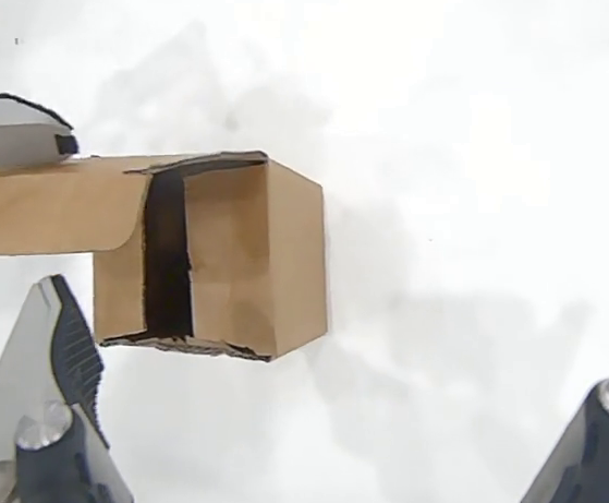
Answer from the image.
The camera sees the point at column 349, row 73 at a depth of 280mm.
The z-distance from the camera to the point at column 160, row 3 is 316mm.
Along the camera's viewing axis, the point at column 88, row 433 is 86mm out.
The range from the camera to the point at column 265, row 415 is 294mm.
